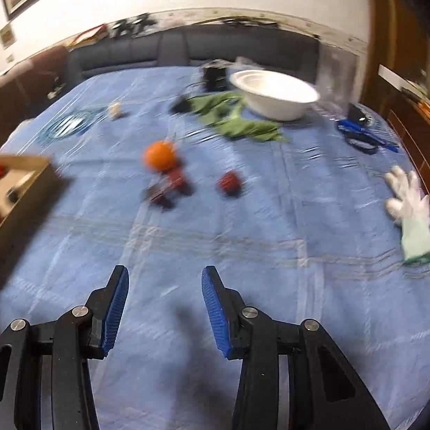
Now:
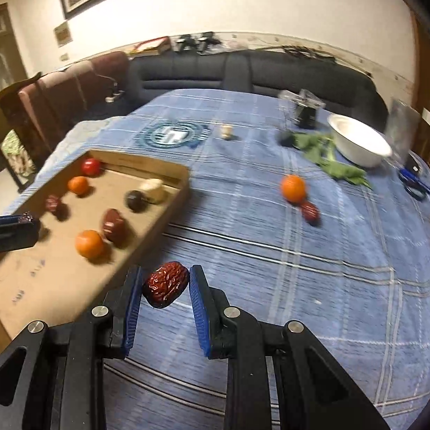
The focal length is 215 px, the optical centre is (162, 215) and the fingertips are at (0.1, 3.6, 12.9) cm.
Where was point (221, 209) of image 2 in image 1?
[83, 192]
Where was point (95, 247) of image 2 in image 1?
out of view
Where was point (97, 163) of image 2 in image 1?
out of view
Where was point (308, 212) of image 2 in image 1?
[174, 181]
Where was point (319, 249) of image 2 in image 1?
[183, 224]
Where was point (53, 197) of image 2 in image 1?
out of view
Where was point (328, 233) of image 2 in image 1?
[201, 202]
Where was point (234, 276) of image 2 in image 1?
[73, 263]
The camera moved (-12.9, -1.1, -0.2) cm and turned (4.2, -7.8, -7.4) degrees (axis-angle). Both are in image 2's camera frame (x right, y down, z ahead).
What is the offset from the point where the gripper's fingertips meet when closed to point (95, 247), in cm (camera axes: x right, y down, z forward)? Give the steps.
Same point in image 1: out of view, so can't triangulate
Depth by eye ≈ 21.5 cm
Right of the camera ≈ -7.0 cm
Down from the camera ≈ 3.3 cm
Offset = (right, down, depth) - fingertips = (-7.0, 3.3, 21.5) - (0.1, 3.6, 12.9) = (-7.1, -0.3, 8.6) cm
Between the fingers? no
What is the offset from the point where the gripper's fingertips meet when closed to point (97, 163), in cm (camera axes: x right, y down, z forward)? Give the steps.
Same point in image 1: out of view, so can't triangulate
Depth by eye ≈ 33.8 cm
Right of the camera ≈ -10.8 cm
Down from the camera ≈ -8.6 cm
Offset = (right, down, depth) - fingertips = (-10.8, -8.6, 33.8) - (0.1, 3.6, 12.9) = (-10.9, -12.2, 20.9) cm
Between the fingers? no
